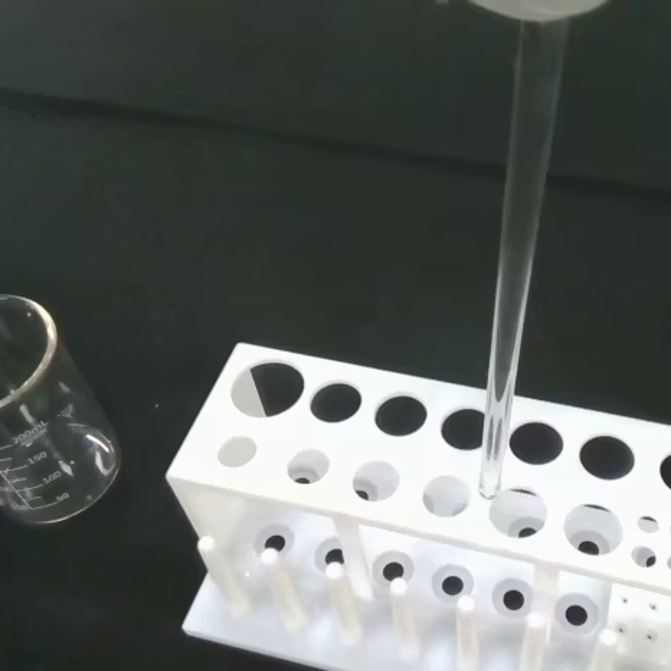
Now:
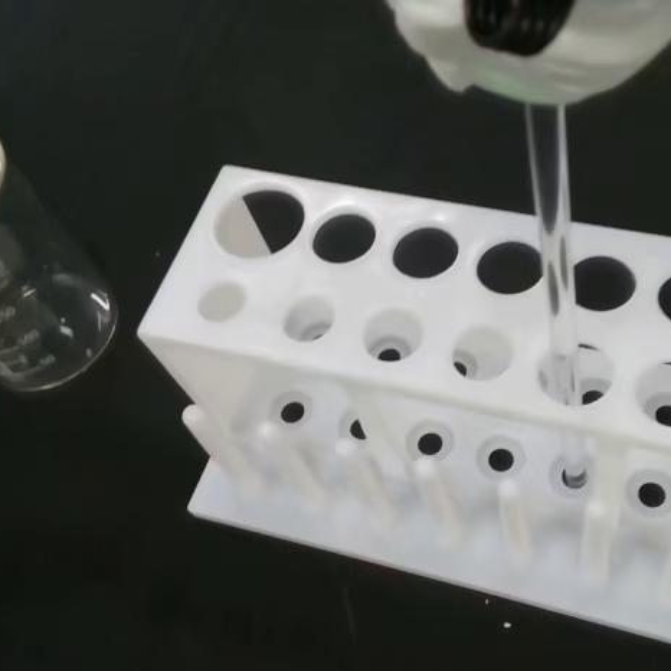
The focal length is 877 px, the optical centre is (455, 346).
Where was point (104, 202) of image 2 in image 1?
[109, 359]
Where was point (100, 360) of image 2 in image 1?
[99, 502]
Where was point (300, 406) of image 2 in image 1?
[281, 539]
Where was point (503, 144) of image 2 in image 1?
[452, 320]
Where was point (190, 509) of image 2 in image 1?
[184, 627]
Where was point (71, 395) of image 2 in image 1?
[77, 528]
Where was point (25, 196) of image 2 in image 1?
[66, 360]
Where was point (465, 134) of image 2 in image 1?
[422, 311]
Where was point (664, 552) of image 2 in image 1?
[586, 663]
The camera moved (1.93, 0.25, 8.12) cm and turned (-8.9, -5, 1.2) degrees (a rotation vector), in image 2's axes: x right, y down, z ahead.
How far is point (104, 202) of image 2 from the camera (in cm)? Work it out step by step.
In image 1: (109, 359)
Lens distortion: small
Without the rotation = (109, 359) rotated by (8.9, 5, -1.2) degrees = (191, 230)
Parallax in x = 191 − 104 = 87 px
Pixels from centre = 191 − 455 = -264 px
Depth = (focal length × move right − pixels from centre × move ahead) ÷ parallax = (877 × 1.93 − (-264) × 8.12) ÷ 87 = (1692.61 − (-2143.68)) ÷ 87 = 3836.29 ÷ 87 = 44.1 cm
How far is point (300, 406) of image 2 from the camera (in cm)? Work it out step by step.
In image 1: (281, 539)
Lens distortion: small
Without the rotation = (281, 539) rotated by (8.9, 5, -1.2) degrees = (365, 401)
Parallax in x = 365 − 300 = 65 px
Pixels from centre = 365 − 455 = -90 px
Depth = (focal length × move right − pixels from centre × move ahead) ÷ parallax = (877 × 1.93 − (-90) × 8.12) ÷ 65 = (1692.61 − (-730.8)) ÷ 65 = 2423.41 ÷ 65 = 37.3 cm
